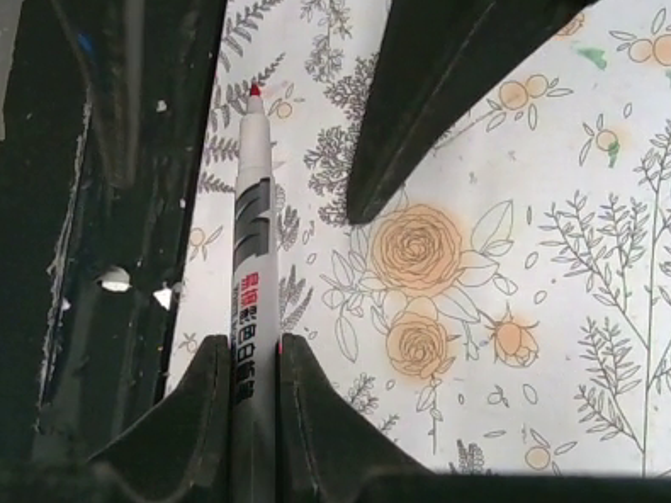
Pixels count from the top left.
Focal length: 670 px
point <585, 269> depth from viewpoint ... 28.1 centimetres
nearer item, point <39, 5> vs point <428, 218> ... point <428, 218>
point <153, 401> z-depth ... 31.4 centimetres
